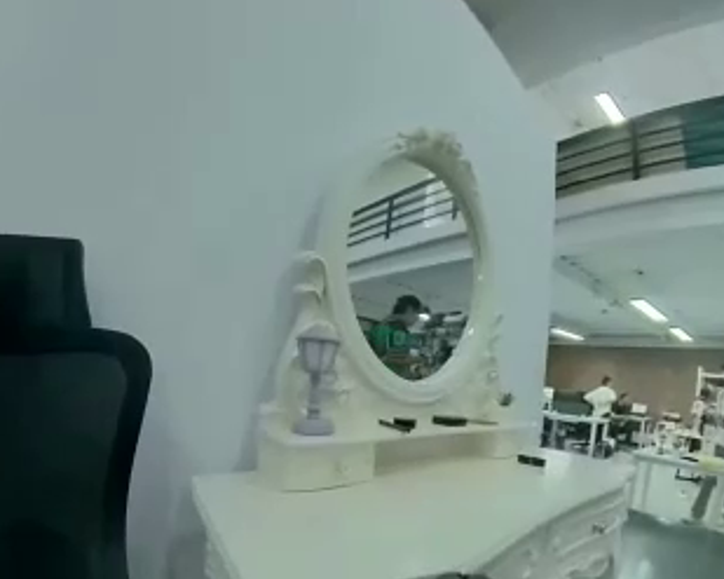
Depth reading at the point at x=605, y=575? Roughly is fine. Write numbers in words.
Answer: five hundred seventy-one millimetres
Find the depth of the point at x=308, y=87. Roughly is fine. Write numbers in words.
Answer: eight hundred fifty-five millimetres
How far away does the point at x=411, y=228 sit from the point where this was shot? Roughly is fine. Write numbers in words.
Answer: nine hundred sixty-three millimetres
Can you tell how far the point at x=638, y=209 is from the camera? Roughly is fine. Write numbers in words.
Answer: two thousand five hundred eighteen millimetres
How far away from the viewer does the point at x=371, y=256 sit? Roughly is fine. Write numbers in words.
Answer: eight hundred ninety-four millimetres
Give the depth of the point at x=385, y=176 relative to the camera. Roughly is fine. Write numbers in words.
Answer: eight hundred eighty-five millimetres
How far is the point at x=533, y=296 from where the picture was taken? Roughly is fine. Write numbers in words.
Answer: one thousand one hundred eighty-three millimetres
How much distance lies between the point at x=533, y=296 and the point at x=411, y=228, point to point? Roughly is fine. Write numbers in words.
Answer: five hundred fifty millimetres
